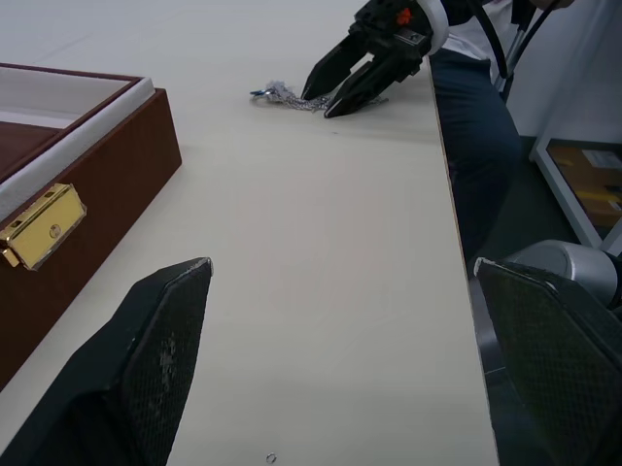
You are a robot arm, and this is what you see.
pixel (138, 359) or pixel (73, 76) in front:
pixel (138, 359)
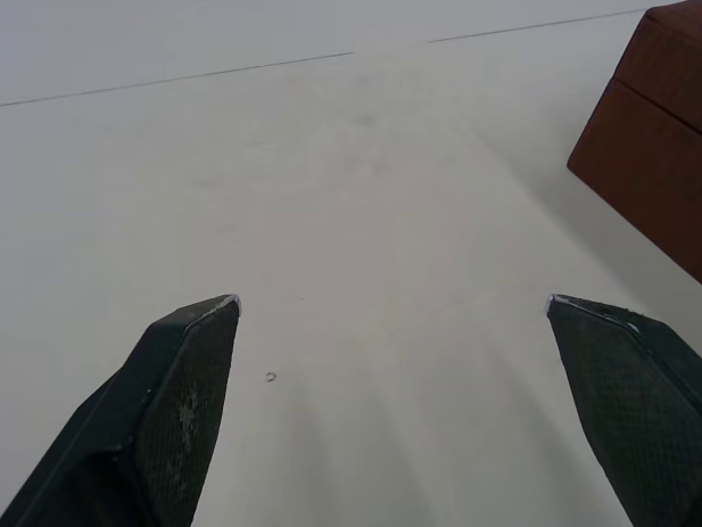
pixel (413, 323) or pixel (277, 199) in front:
pixel (413, 323)
